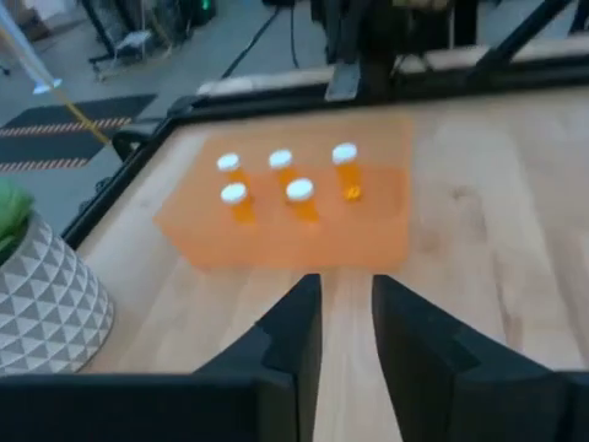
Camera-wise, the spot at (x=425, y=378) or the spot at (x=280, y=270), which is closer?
It's the spot at (x=425, y=378).
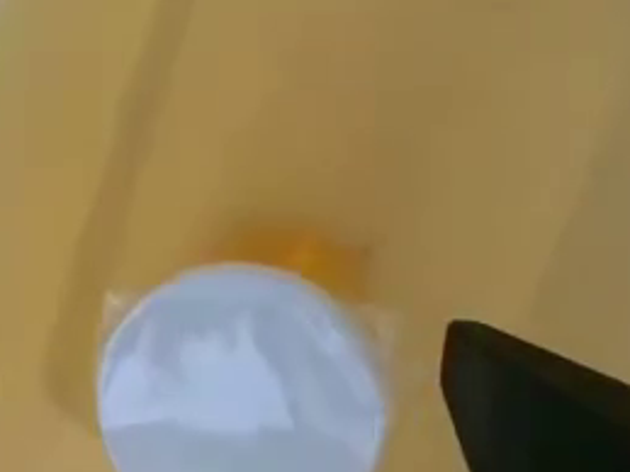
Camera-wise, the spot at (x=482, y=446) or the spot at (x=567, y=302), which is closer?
It's the spot at (x=482, y=446).
